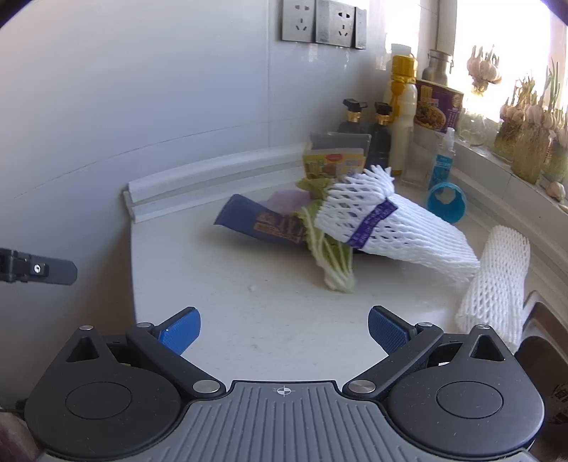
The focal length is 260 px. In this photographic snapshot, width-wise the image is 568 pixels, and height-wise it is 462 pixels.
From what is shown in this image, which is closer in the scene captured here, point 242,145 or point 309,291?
point 309,291

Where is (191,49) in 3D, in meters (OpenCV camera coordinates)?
(-0.137, -0.274, 0.276)

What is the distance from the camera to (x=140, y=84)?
0.270m

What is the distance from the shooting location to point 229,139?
0.396 meters

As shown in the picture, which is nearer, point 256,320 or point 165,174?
point 256,320

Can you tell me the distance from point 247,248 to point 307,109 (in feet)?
0.919

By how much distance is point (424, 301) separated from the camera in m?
0.271

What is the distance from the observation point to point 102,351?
62mm

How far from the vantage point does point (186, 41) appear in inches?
10.39

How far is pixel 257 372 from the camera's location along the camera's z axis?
20.1cm

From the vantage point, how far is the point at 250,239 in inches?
13.45

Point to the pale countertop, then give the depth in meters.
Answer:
[231, 284], 0.283 meters

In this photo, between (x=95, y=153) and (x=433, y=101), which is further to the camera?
(x=433, y=101)

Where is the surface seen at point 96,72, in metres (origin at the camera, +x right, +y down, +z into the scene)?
(-0.257, -0.229, 0.222)

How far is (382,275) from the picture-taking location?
30.2cm

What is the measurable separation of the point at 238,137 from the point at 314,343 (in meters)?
0.334

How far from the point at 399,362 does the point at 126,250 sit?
1.507 ft

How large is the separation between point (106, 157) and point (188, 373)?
377 millimetres
